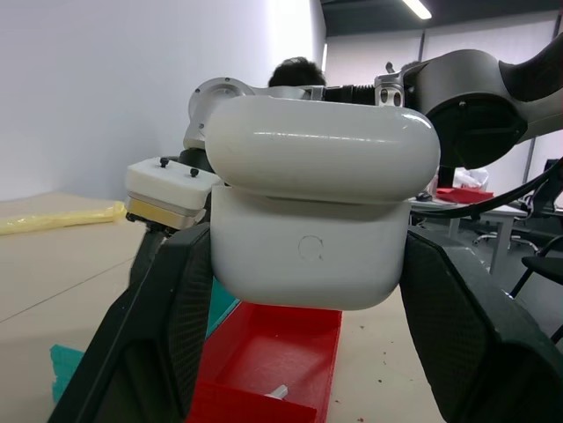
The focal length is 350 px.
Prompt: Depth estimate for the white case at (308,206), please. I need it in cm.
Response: It's 8 centimeters away.

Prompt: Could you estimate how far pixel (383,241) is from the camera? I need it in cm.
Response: Approximately 8 centimeters.

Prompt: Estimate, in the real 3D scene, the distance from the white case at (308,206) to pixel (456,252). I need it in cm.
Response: Approximately 3 centimeters.

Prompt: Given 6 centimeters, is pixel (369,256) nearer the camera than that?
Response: no

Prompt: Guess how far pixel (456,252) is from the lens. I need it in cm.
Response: It's about 7 centimeters away.

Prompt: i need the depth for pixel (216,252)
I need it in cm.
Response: It's about 9 centimeters away.

